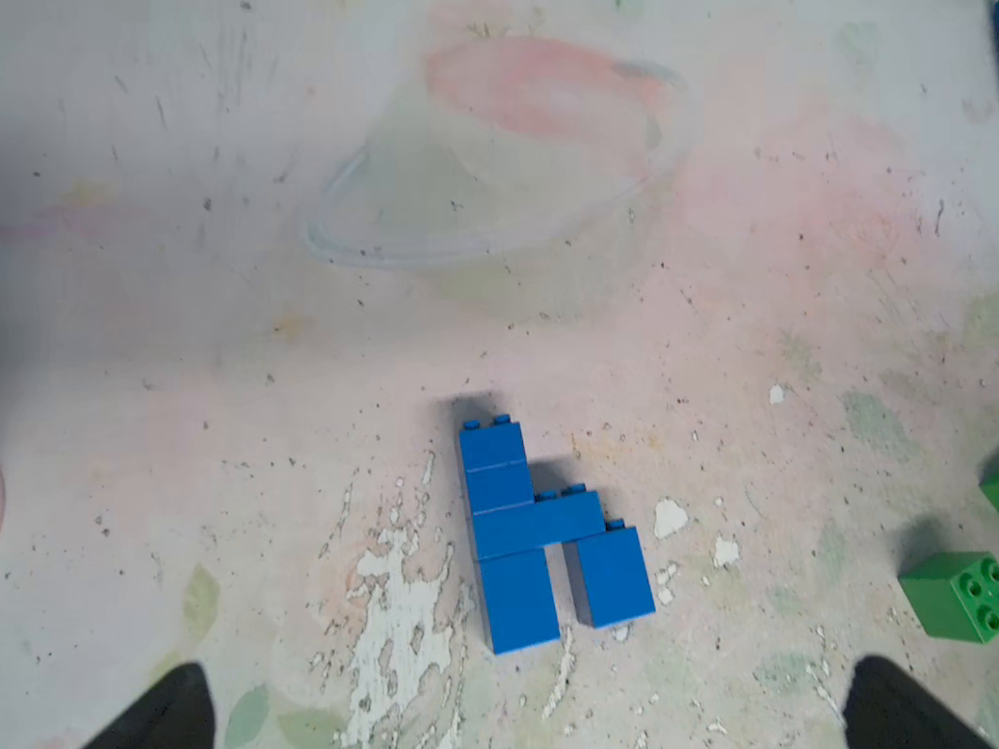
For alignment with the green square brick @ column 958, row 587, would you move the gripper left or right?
right
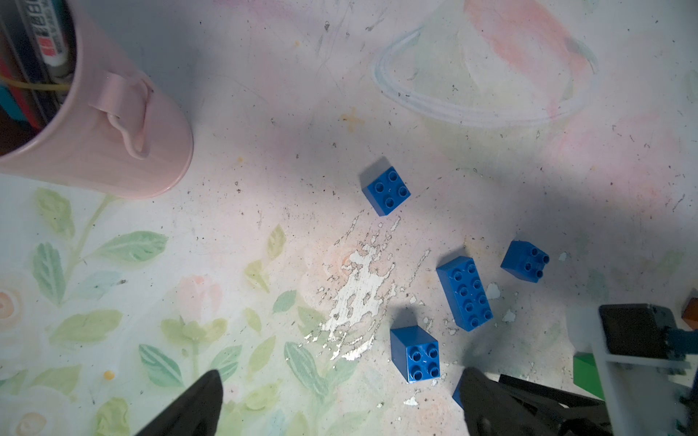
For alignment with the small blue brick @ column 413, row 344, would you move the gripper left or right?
right
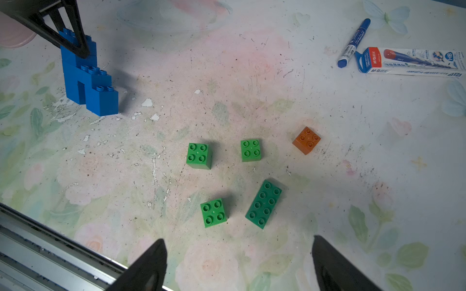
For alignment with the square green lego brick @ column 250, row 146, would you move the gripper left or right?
right
